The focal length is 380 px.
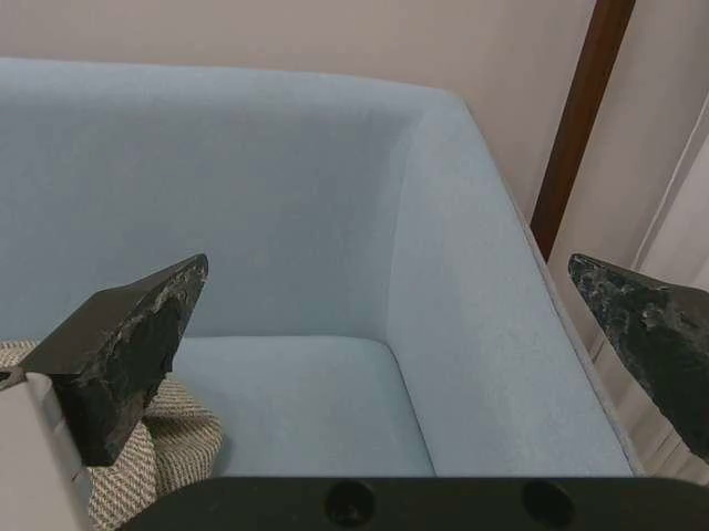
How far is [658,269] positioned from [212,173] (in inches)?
27.02

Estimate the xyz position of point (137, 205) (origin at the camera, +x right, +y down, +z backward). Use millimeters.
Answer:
(-251, -54, -445)

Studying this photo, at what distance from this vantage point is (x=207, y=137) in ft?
1.39

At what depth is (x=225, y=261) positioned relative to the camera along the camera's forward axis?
486 mm

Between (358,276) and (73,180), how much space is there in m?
0.35

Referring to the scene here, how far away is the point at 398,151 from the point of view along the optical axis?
1.465 ft

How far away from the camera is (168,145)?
422 mm

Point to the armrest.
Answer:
(476, 333)

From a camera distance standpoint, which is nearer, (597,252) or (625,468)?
(625,468)

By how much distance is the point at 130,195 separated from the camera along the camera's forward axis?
0.44 meters

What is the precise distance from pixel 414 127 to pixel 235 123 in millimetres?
202

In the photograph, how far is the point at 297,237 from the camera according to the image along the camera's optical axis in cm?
48.2

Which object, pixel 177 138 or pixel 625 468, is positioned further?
pixel 177 138

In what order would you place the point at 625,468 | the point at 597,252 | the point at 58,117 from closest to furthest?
the point at 625,468
the point at 58,117
the point at 597,252

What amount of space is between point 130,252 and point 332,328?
0.916 feet

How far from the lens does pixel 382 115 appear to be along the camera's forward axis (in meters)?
0.43

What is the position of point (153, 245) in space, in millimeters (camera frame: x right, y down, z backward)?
(-244, -8, -467)

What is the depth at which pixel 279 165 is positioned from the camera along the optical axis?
443 millimetres
